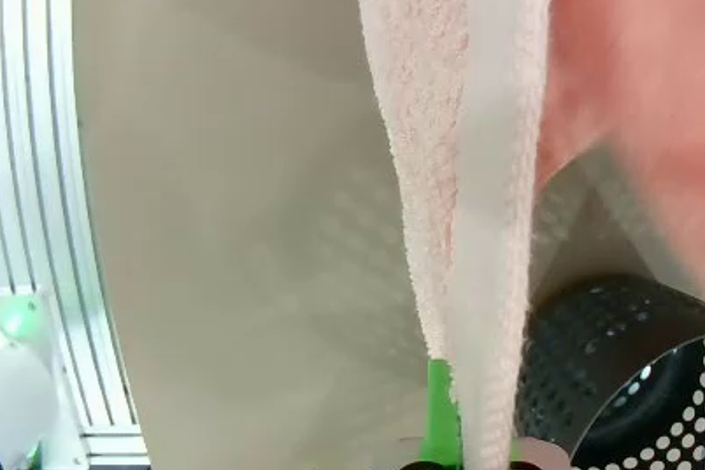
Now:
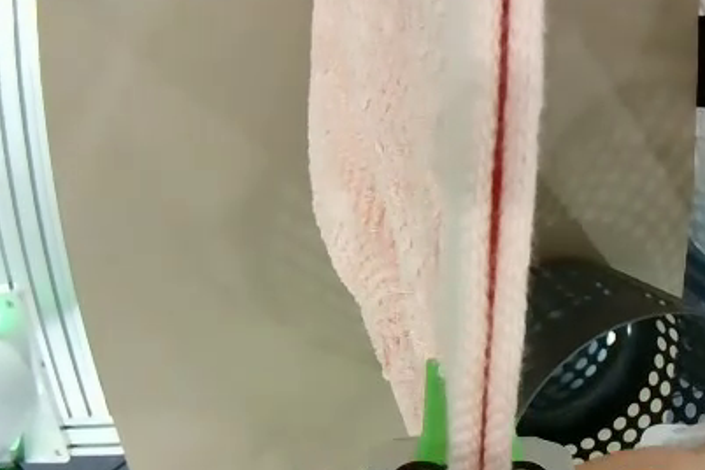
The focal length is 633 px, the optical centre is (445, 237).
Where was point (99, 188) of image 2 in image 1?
[136, 188]
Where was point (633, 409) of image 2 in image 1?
[677, 428]
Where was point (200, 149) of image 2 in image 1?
[246, 151]
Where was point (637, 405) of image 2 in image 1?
[681, 425]
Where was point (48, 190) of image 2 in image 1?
[77, 189]
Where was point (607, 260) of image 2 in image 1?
[655, 276]
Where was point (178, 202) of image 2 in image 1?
[219, 205]
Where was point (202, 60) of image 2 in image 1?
[251, 58]
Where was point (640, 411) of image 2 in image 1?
[684, 430]
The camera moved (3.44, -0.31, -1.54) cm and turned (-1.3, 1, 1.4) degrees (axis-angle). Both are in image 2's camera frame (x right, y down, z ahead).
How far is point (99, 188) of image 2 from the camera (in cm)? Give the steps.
Same point in image 1: (136, 188)
Lens distortion: too large to triangulate
Depth: about 48.6 cm
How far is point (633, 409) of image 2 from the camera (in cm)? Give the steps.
Same point in image 1: (677, 428)
Lens distortion: too large to triangulate
Depth: about 61.8 cm
